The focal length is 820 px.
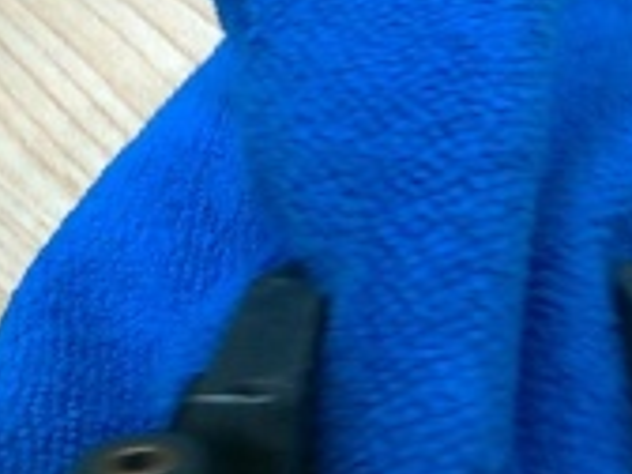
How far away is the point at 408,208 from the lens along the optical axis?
9.2cm

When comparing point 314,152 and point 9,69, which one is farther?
point 9,69

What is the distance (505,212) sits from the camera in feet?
0.29

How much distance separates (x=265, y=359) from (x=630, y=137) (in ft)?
0.23

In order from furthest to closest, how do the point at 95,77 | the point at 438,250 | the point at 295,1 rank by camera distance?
the point at 95,77
the point at 295,1
the point at 438,250

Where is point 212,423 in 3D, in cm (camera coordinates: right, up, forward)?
(-0.9, -1.6, 7.1)

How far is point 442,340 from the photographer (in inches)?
3.31

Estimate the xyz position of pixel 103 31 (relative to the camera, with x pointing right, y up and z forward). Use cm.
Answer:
(-4.5, 4.4, 18.3)

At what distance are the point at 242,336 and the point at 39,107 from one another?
0.11 meters

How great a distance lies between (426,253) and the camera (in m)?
0.09

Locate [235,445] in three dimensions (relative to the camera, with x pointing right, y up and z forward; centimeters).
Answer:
(-0.7, -1.8, 7.1)

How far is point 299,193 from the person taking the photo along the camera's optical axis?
0.10 meters

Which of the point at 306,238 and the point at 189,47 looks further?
the point at 189,47

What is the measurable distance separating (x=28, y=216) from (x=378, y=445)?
0.10 metres

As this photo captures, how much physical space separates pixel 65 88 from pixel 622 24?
0.11m

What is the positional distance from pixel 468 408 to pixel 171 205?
0.182 ft

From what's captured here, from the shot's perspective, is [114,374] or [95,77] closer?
[114,374]

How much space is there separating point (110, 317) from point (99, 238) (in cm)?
1.4

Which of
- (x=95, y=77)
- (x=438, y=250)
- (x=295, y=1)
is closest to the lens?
(x=438, y=250)

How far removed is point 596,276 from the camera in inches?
3.83

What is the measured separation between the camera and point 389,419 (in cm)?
8.2

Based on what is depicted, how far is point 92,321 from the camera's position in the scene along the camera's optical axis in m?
0.10

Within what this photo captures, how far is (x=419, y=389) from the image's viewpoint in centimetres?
8.2
